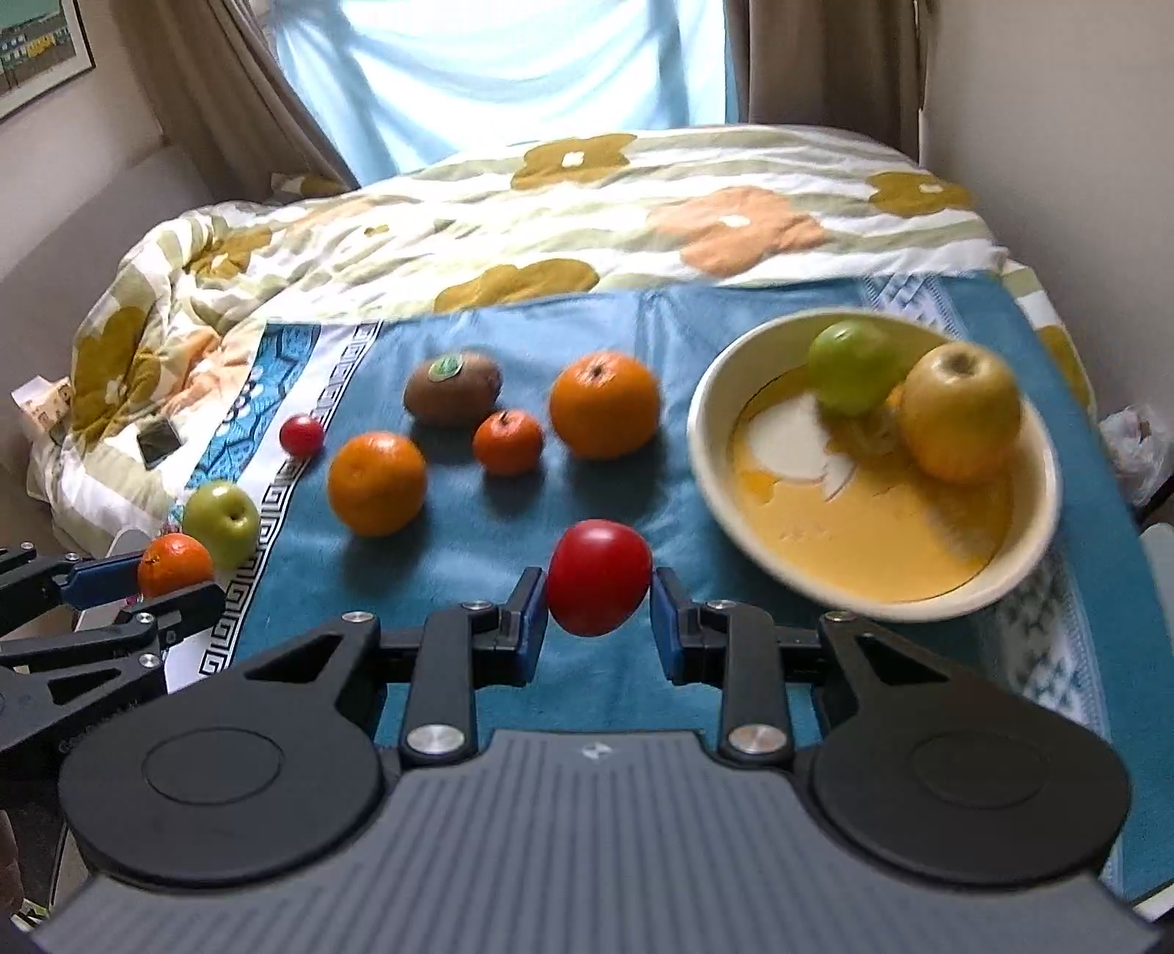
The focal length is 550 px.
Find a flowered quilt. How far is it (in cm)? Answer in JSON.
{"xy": [748, 207], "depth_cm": 85.8}
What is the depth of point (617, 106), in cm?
137.6
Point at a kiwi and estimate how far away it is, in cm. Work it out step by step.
Pixel: (450, 389)
Edges: (451, 427), (453, 354)
Apparent size = √((453 − 451)² + (427 − 354)²) = 73 px
Physical size ≈ 4.6 cm
Distance from the camera = focal length × physical size / apparent size = 550 × 4.6 / 73 = 34.7 cm
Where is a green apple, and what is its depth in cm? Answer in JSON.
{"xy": [221, 518], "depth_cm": 27.4}
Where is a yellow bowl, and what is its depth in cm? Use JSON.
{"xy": [776, 346], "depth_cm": 31.2}
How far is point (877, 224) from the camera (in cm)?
78.3
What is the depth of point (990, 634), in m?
0.198
